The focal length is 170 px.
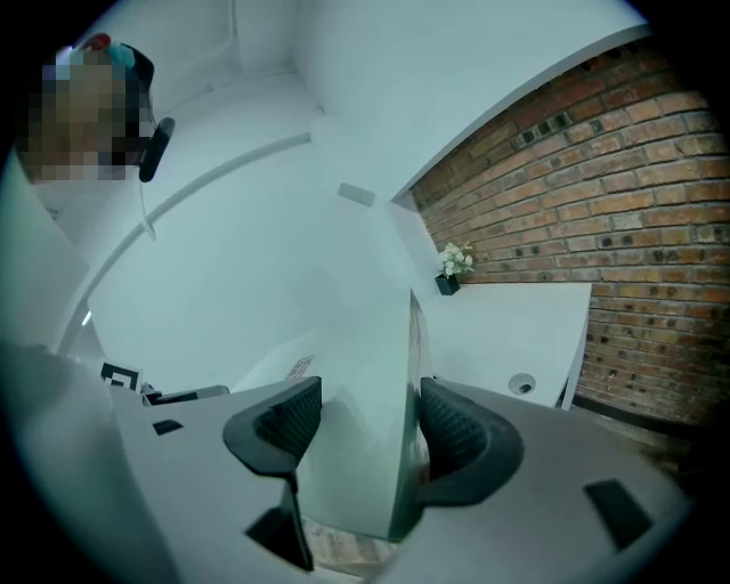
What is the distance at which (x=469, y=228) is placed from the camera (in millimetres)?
812

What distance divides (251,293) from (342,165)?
1.018m

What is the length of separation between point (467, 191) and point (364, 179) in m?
0.622

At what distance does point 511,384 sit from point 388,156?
1.091 meters

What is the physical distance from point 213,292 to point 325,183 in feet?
3.282

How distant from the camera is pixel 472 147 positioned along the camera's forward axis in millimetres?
553

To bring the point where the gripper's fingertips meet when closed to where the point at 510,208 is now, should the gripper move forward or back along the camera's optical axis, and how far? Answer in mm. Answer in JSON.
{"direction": "forward", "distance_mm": 464}

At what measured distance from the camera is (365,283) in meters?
1.133

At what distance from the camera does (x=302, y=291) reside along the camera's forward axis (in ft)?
3.308

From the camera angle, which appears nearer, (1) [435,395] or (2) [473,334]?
(1) [435,395]

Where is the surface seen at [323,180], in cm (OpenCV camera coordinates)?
(-31.0, -74.5, 102.8)

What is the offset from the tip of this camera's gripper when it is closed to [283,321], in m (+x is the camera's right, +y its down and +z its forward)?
(-0.514, 0.131, 0.869)

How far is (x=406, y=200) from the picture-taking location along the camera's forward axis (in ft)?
3.449

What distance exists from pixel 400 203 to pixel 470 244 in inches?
20.02

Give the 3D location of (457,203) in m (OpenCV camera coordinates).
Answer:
(0.467, -0.460, 0.792)

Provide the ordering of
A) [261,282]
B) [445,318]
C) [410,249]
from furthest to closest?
[410,249]
[261,282]
[445,318]

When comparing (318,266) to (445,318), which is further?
(318,266)

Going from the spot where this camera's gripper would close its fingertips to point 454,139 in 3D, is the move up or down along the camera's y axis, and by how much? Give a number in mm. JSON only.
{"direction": "up", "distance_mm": 629}

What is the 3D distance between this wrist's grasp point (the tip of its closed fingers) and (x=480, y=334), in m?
0.661

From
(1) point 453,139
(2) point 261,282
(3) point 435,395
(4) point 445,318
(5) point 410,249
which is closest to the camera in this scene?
(3) point 435,395

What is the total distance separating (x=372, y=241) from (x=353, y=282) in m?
0.313

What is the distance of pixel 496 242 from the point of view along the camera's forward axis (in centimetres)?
71.1

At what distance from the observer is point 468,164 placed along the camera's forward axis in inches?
24.48

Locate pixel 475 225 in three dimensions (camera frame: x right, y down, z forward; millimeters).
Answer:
(543, -337, 772)

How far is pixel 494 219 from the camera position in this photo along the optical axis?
664 millimetres

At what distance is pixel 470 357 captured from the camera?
20.80 inches

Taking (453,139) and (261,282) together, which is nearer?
(453,139)
